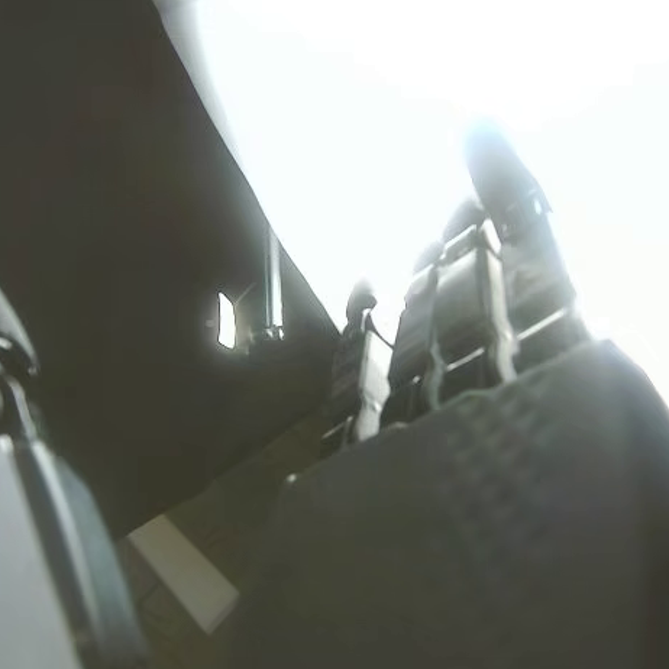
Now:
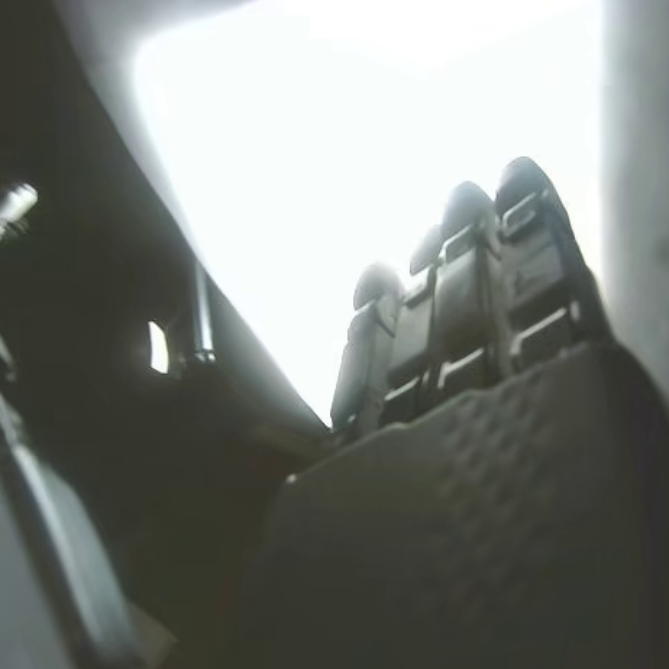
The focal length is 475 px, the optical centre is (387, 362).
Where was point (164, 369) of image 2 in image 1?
[231, 344]
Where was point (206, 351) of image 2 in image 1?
[275, 327]
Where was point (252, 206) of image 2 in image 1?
[328, 167]
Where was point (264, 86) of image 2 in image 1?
[346, 21]
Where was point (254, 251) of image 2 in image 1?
[328, 219]
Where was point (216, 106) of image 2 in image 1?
[293, 49]
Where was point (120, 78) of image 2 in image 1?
[195, 24]
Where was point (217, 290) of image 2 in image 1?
[290, 261]
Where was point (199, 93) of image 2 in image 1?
[274, 35]
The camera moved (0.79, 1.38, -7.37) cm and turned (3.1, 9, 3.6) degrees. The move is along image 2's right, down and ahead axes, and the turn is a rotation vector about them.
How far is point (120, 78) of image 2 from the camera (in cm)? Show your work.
Match in image 1: (195, 24)
Lens distortion: small
With the camera's turn undone = (195, 24) rotated by (-3.1, -9, -3.6) degrees = (89, 51)
Parallax in x = 89 − 120 = -31 px
Pixels from centre = 89 − 387 = -298 px
Depth = (focal length × move right − pixels from centre × move ahead) ÷ parallax = (475 × 0.79 − (-298) × (-7.37)) ÷ (-31) = (375.25 − 2196.26) ÷ (-31) = -1821.01 ÷ (-31) = 58.7 cm
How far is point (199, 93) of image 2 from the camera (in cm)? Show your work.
Match in image 1: (274, 35)
Lens distortion: small
With the camera's turn undone = (274, 35) rotated by (-3.1, -9, -3.6) degrees = (177, 65)
Parallax in y = 65 − 93 = -28 px
Pixels from centre = 65 − 362 = -297 px
Depth = (focal length × move down − pixels from centre × move ahead) ÷ parallax = (475 × 1.38 − (-297) × (-7.37)) ÷ (-28) = (655.5 − 2188.89) ÷ (-28) = -1533.39 ÷ (-28) = 54.8 cm
